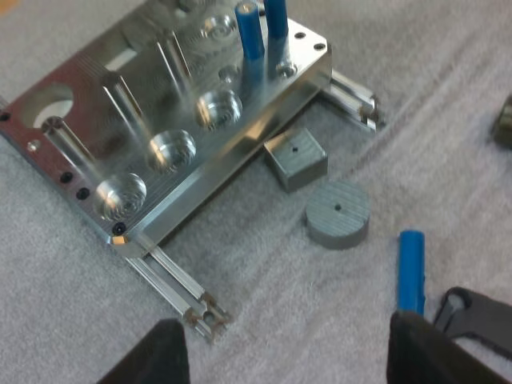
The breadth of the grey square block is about 4.3 centimeters.
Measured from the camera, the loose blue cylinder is 35.5 centimeters away.
